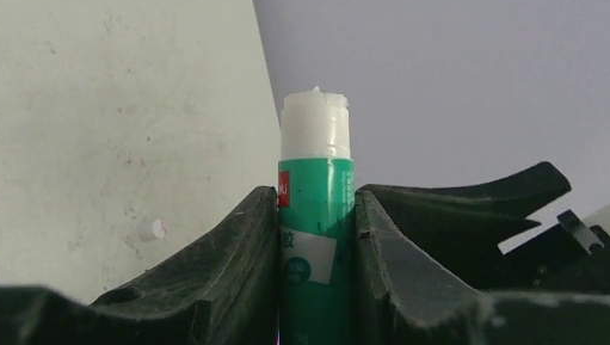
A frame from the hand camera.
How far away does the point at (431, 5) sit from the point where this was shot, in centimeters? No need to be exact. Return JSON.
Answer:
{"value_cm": 79}
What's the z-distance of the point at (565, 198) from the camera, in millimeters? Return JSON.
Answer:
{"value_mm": 761}
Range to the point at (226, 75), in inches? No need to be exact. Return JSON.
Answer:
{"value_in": 28}
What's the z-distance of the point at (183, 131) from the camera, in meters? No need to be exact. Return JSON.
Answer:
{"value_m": 0.62}
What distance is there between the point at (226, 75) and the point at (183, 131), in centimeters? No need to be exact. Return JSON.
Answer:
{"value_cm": 14}
